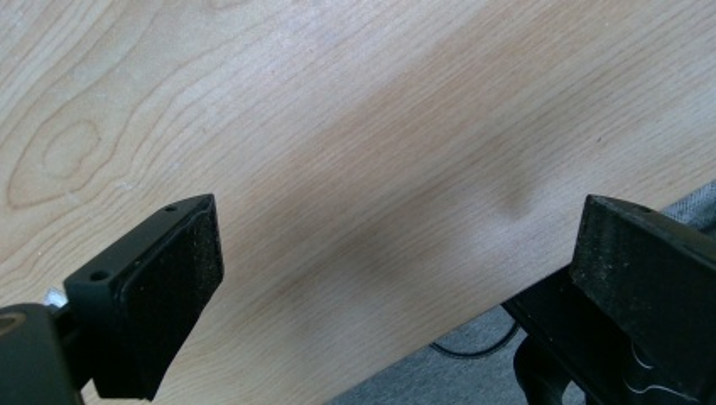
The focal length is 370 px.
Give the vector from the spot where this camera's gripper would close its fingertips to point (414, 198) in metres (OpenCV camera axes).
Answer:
(0.008, -0.003, 0.003)

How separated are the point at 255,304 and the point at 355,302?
0.035 meters

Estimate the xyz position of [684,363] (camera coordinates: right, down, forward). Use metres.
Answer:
(0.059, 0.029, 0.066)

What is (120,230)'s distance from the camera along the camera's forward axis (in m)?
0.125

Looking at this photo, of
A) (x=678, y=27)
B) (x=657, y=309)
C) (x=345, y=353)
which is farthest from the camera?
(x=345, y=353)

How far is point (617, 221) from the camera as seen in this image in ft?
0.255

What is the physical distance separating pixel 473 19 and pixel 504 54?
0.013 metres

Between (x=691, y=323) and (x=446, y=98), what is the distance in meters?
0.074

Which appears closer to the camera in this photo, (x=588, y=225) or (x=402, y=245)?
(x=588, y=225)

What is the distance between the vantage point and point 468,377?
0.744 metres

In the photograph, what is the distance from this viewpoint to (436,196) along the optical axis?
0.375ft

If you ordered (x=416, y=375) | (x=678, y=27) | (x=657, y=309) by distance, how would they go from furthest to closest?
(x=416, y=375) > (x=678, y=27) > (x=657, y=309)

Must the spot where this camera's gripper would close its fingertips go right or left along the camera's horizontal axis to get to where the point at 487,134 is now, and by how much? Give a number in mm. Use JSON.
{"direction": "right", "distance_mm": 28}

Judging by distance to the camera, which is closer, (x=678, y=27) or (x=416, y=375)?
(x=678, y=27)

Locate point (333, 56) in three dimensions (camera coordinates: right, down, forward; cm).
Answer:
(-0.7, -4.2, 10.5)

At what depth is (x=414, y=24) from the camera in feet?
0.333

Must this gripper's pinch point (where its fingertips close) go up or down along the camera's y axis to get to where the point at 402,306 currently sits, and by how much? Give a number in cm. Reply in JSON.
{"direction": "down", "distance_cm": 3.3}

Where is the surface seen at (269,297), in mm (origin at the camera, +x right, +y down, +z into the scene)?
(-31, 33, 128)

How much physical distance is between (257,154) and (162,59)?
3.9 centimetres

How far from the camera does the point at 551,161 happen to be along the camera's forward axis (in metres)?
0.109

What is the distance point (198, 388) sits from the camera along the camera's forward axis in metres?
0.141

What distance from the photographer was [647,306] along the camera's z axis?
72 millimetres

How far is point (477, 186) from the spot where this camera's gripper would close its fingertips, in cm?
2.8

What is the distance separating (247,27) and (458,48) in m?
0.060

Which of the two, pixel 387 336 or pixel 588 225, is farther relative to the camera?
pixel 387 336

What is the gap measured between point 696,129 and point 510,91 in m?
0.054

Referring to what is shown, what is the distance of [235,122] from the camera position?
0.369ft
